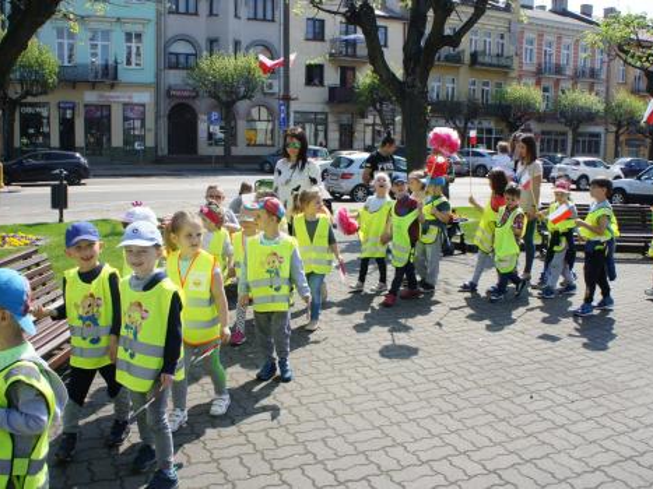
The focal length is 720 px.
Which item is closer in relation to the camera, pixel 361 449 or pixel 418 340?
pixel 361 449

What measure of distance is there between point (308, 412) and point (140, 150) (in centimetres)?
3948

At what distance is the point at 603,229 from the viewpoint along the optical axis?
321 inches

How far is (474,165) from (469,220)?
82.9ft

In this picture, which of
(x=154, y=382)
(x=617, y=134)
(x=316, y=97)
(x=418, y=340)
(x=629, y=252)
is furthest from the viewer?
(x=617, y=134)

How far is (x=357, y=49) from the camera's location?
48040 mm

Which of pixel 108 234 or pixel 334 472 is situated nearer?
pixel 334 472

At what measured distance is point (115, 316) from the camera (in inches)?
173

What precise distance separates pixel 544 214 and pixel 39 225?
10.3 m

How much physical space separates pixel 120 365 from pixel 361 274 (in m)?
5.33

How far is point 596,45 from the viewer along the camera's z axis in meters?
21.4

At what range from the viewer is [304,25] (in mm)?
46960

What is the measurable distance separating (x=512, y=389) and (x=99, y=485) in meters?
3.39

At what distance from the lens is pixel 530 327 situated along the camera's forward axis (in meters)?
7.91

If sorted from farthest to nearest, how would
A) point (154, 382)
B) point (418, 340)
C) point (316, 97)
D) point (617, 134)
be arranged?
point (617, 134)
point (316, 97)
point (418, 340)
point (154, 382)

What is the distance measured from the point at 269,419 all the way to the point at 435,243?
4628mm

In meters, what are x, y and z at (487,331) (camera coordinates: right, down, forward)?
(1.74, 0.95, 7.73)

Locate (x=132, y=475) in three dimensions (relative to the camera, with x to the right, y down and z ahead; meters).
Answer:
(-1.18, 1.40, 4.36)

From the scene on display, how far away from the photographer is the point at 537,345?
23.8 ft

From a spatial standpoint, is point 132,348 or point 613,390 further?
point 613,390

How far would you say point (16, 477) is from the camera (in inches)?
123

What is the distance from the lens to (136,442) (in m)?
4.84

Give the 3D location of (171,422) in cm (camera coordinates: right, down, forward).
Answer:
(-107, 123, 496)
